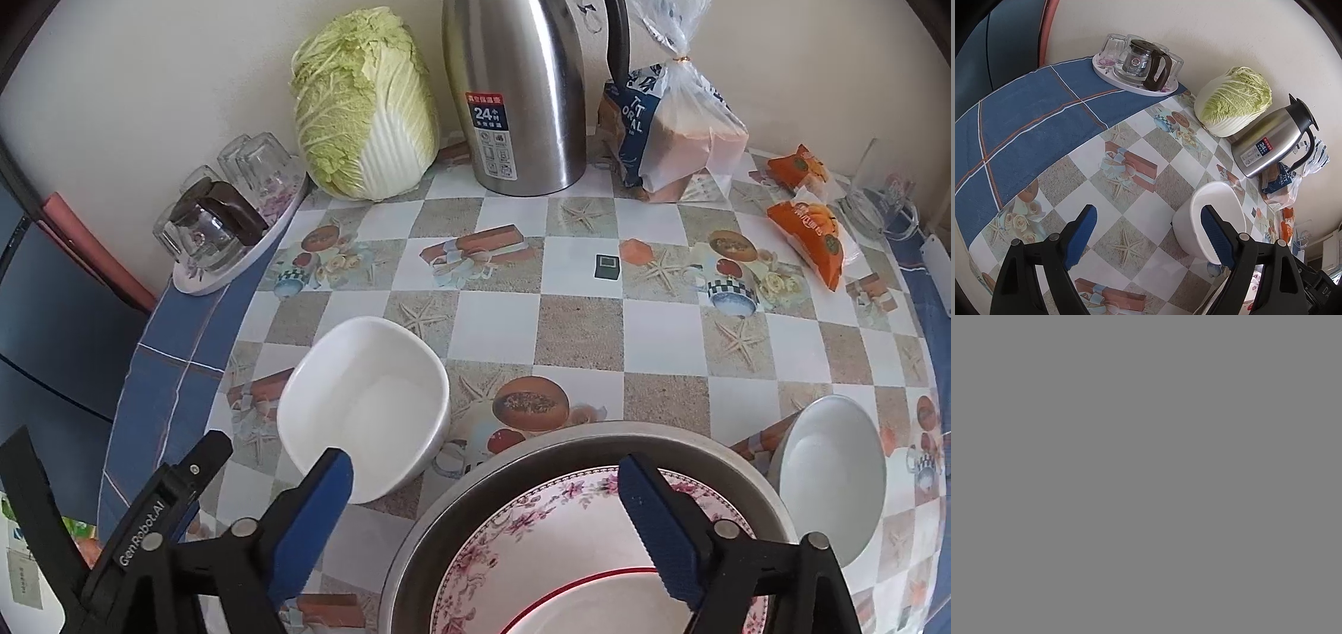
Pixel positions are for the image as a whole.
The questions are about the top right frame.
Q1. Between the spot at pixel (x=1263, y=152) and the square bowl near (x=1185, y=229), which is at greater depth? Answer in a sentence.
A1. Of the two, the spot at pixel (x=1263, y=152) and the square bowl near (x=1185, y=229), the farther is the spot at pixel (x=1263, y=152).

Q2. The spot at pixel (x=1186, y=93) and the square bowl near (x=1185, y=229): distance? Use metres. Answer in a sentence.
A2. The spot at pixel (x=1186, y=93) and the square bowl near (x=1185, y=229) sit about 0.423 m from each other.

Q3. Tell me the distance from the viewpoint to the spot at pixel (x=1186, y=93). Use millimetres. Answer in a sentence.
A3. Seen from the camera, the spot at pixel (x=1186, y=93) lies at a depth of 434 mm.

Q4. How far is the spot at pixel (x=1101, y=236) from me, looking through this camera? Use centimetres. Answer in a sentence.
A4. Measured from the camera, the spot at pixel (x=1101, y=236) is 16.1 cm away.

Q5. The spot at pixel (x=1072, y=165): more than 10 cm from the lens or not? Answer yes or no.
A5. yes

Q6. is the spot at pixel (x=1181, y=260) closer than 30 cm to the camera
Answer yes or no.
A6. yes

